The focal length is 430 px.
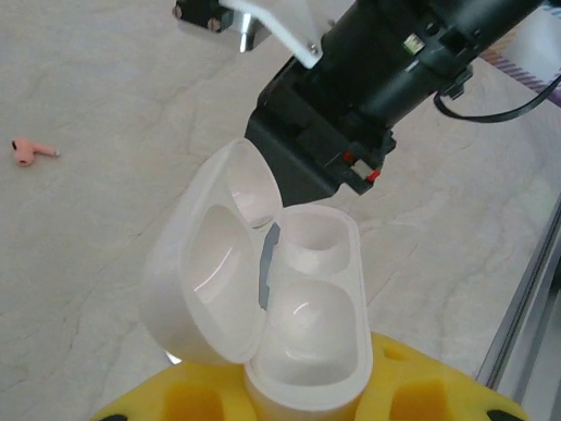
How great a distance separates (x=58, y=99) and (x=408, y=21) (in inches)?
13.09

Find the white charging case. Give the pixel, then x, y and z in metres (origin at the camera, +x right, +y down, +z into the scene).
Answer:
(309, 360), at (0.005, 0.025, 0.071)

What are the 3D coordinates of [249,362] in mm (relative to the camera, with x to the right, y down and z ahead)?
(-5, 24, 67)

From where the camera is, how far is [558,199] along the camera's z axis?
0.463m

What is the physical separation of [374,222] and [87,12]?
1.274ft

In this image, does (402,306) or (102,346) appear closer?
(102,346)

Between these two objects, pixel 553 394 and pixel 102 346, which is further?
pixel 553 394

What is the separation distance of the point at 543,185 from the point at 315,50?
1.316 ft

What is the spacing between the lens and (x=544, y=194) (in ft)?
1.517

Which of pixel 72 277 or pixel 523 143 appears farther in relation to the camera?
pixel 523 143

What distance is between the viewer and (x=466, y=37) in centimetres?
16.3

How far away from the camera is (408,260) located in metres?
0.362

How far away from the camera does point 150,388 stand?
68 mm

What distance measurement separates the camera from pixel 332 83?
0.637ft

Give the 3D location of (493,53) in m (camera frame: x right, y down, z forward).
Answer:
(0.357, -0.263, 0.693)

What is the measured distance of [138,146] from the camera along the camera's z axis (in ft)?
1.226

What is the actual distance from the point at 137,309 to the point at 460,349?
23.8 centimetres

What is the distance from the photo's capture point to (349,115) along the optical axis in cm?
19.4
